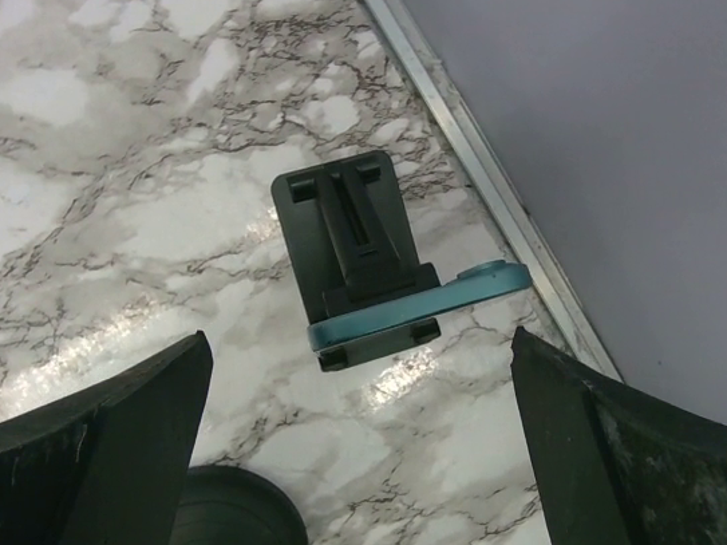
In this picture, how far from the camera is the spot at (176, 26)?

About 290 mm

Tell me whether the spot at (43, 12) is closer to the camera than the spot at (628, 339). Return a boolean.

True

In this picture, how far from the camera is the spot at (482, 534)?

About 322 mm

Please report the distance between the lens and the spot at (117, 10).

About 286 mm

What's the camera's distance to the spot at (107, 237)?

About 290 mm

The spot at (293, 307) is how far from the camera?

About 303 mm

